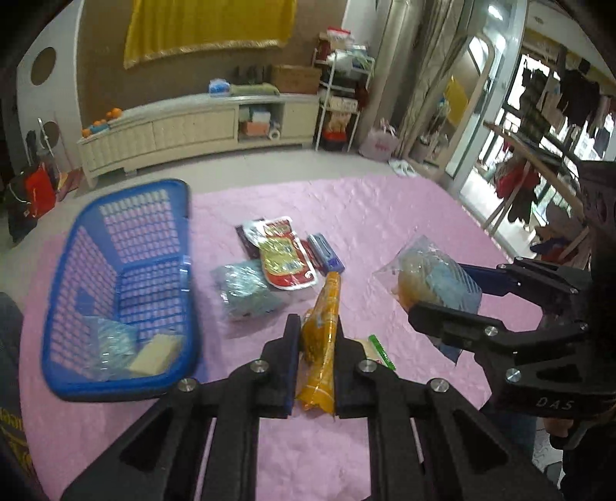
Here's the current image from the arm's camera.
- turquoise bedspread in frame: No
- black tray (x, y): Can't see any black tray
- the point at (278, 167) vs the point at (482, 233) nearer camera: The point at (482, 233)
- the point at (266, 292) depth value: 28.0cm
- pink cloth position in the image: (385, 216)
